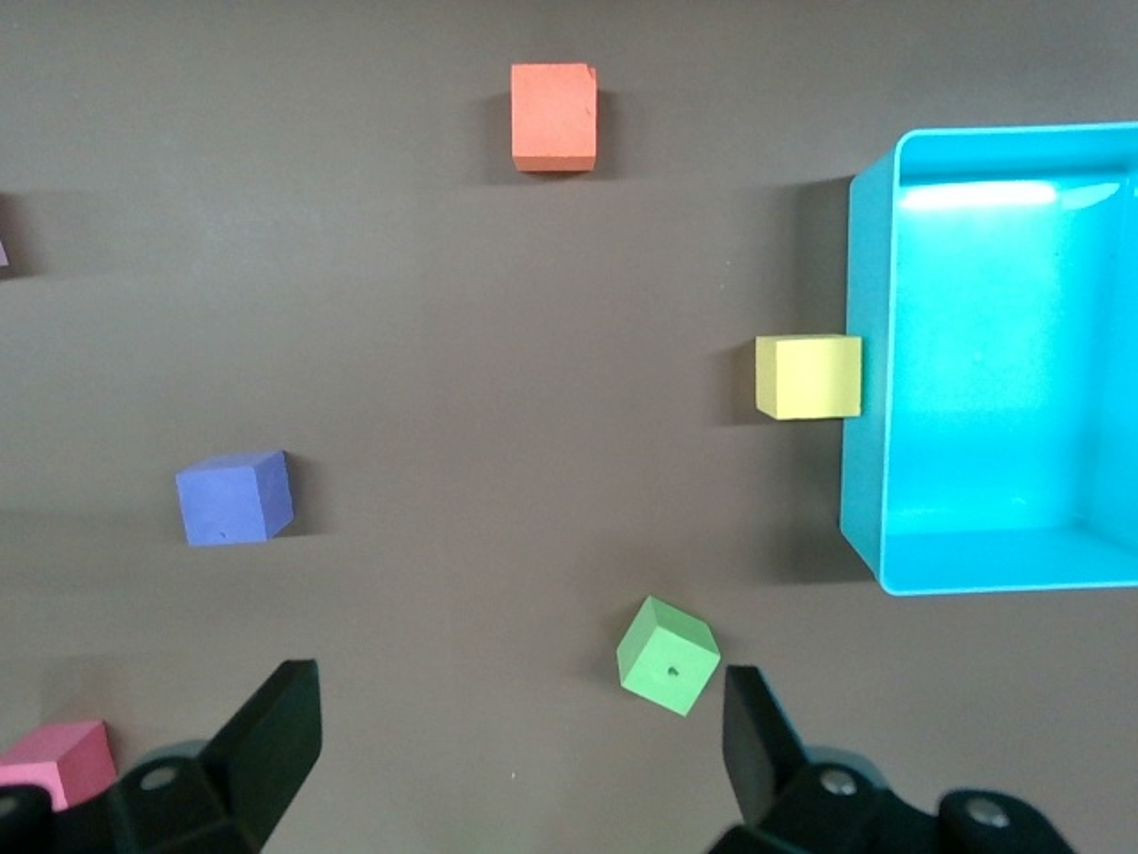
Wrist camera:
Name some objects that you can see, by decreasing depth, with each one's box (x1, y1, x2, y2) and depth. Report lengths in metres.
1. pink cube: [0, 721, 117, 811]; 0.581 m
2. blue plastic bin: [841, 123, 1138, 594]; 0.559 m
3. green cube: [617, 596, 720, 715]; 0.554 m
4. blue cube: [176, 450, 293, 546]; 0.526 m
5. yellow block: [756, 334, 862, 420]; 0.512 m
6. orange cube: [510, 64, 597, 173]; 0.476 m

